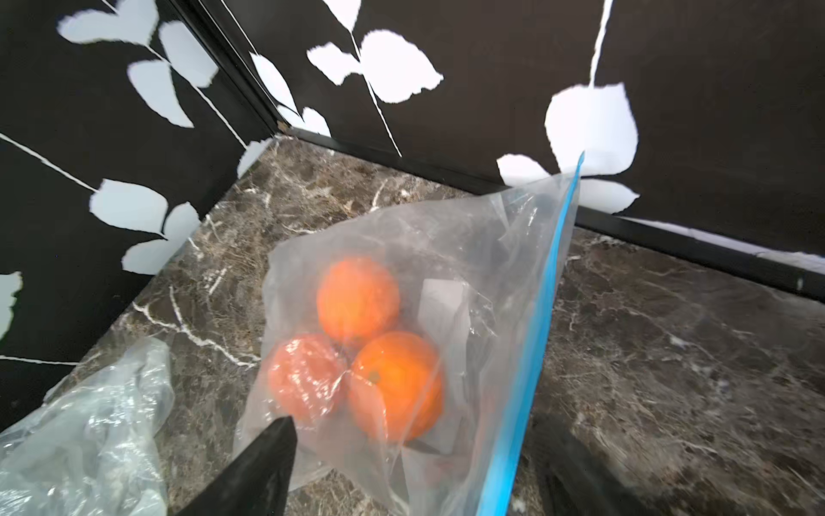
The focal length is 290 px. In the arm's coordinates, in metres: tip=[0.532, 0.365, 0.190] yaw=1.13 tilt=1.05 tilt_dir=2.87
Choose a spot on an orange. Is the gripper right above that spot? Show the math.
Orange: at (396, 382)
Going straight down, the gripper lands at: (469, 449)
Error right in the image ≈ -0.042 m
Error up in the image ≈ 0.038 m
Image right, in the arm's axes = (cos(yaw), sin(yaw)) = (cos(1.13), sin(1.13)) = (0.427, 0.904)
Image up, in the arm's axes = (-sin(yaw), cos(yaw)) = (-0.904, 0.427)
Move = error right * image right + error up * image up = -0.042 * (0.427, 0.904) + 0.038 * (-0.904, 0.427) = (-0.052, -0.022) m
New position = tip + move = (0.532, 0.365) + (-0.052, -0.022) = (0.480, 0.343) m
Length of the move = sqrt((-0.052)^2 + (-0.022)^2) = 0.056 m
Lined up (within 0.02 m)? 0.056 >= 0.02, so no
